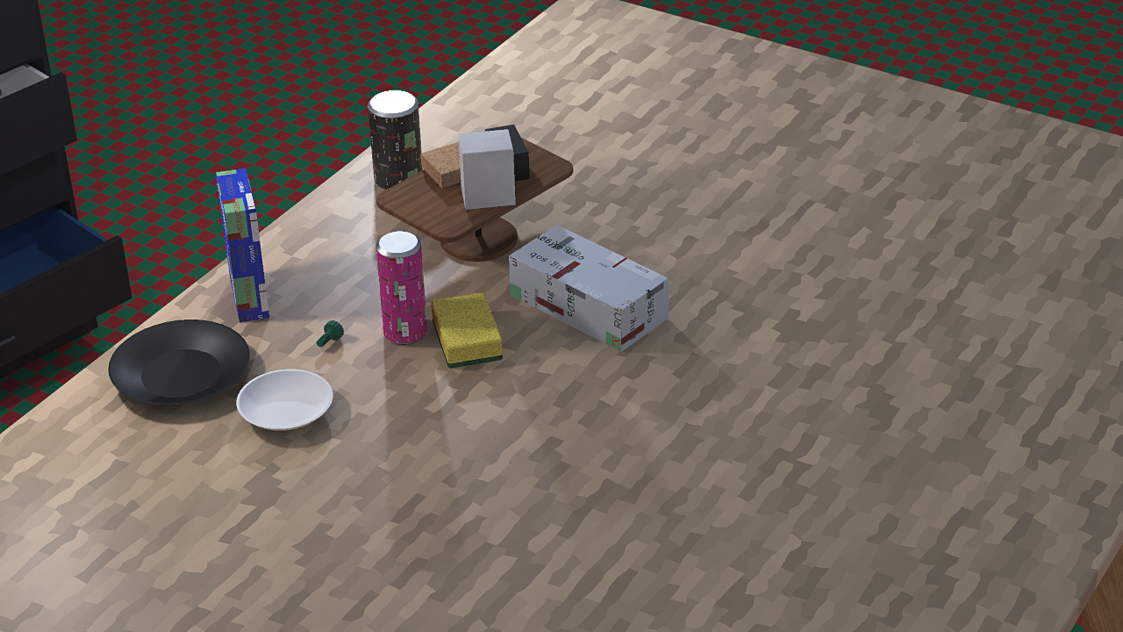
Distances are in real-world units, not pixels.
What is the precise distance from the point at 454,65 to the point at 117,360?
2373 millimetres

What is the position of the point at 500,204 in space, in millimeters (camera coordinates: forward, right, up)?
(2641, -76, 137)

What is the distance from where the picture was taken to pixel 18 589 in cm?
223.4

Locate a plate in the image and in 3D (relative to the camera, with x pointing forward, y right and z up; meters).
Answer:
(179, 362), at (2.539, -0.455, -0.055)

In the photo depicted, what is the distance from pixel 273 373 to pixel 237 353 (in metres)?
0.066

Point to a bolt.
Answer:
(331, 333)

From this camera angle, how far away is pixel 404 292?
2.514 m

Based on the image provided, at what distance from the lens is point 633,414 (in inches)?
96.36

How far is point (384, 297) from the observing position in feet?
8.293

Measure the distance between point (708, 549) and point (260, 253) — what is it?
2.220 feet

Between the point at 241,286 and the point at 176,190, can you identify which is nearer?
the point at 241,286

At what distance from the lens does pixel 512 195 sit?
2.636 metres

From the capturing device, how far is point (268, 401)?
2.474 metres

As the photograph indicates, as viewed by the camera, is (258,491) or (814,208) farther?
(814,208)

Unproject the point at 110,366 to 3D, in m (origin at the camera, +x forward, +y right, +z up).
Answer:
(2.505, -0.530, -0.059)

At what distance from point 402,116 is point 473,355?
0.405m

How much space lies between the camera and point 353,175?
287.4cm

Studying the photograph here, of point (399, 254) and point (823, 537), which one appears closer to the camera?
point (823, 537)

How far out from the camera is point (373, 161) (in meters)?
2.829
